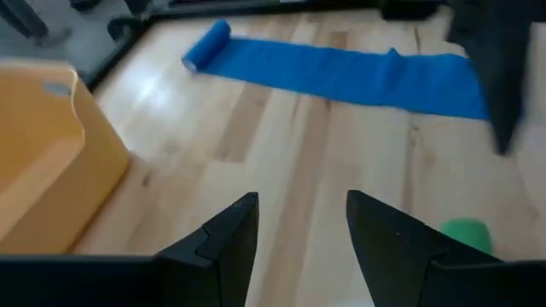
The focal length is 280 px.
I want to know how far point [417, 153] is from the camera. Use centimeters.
Point [417, 153] appears at a camera distance of 27.9 centimeters.

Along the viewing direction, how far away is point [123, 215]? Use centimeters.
In camera coordinates, point [123, 215] has a depth of 30.5 centimeters.

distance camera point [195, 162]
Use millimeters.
Looking through the camera, point [195, 162] is about 331 millimeters away.

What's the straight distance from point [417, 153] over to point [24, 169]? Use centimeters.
From point [417, 153] to point [24, 169] it is 49.3 centimeters.

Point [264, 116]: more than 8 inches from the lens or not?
yes

